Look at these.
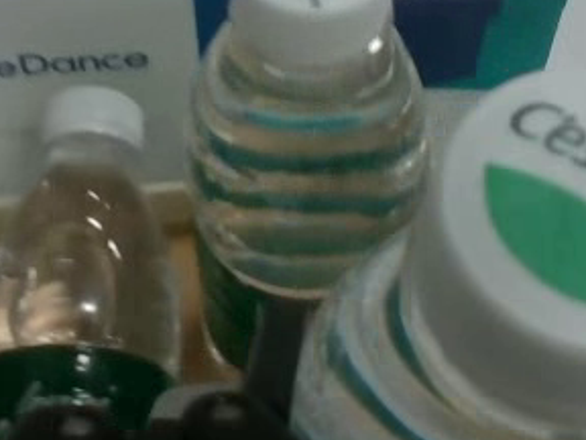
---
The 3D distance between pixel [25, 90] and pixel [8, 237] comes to 6.2 centimeters.
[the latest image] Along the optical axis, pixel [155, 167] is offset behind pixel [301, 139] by 15.3 centimeters.
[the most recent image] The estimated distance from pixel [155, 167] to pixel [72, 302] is 10.0 centimeters.
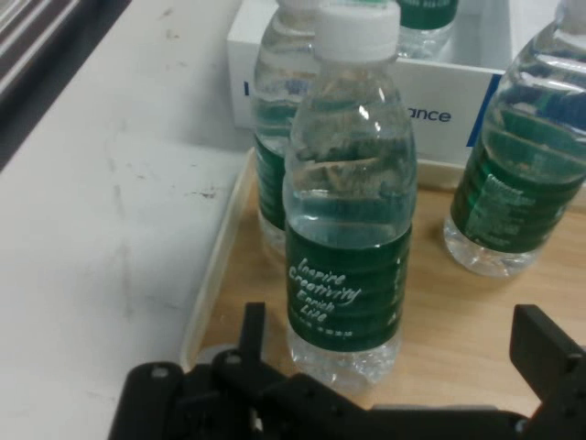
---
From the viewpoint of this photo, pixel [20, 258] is 36.5 centimeters away.
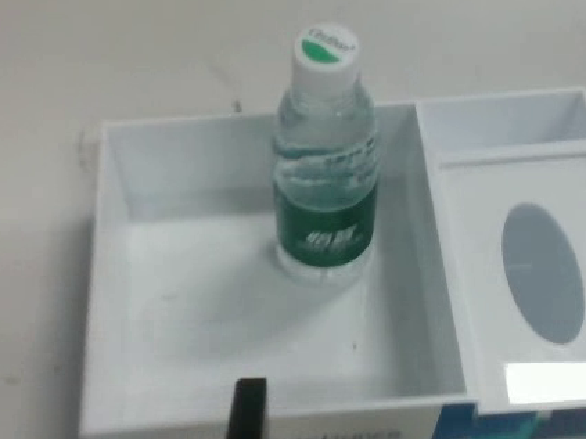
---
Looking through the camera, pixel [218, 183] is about 57.2 centimeters away.
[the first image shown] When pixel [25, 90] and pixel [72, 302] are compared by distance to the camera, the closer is pixel [72, 302].
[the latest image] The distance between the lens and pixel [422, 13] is 66.2 centimeters.
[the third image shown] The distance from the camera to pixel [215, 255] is 54.6 centimeters.
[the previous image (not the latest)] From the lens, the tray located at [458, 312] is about 34.2 centimeters away.
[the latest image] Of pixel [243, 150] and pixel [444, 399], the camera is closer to pixel [444, 399].
